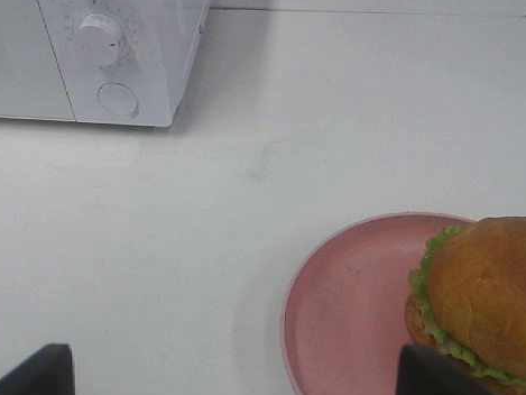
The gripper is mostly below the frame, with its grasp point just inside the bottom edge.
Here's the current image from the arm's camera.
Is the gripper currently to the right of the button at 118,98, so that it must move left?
Yes.
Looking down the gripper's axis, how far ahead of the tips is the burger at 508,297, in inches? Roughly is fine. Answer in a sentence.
For the fingertips to be even with the burger at 508,297, the arm must advance 7 in.
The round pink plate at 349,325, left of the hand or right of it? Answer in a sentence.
The round pink plate at 349,325 is positioned to the gripper's right.
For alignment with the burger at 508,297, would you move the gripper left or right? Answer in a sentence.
To bring the tool in line with the burger at 508,297, nudge it right.
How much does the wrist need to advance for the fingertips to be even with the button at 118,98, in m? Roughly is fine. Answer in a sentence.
Measured along the approach axis, the fingertips are short of the button at 118,98 by 0.42 m.
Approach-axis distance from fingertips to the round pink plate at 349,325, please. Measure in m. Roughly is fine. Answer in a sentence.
The axial distance from the jaws to the round pink plate at 349,325 is 0.24 m.
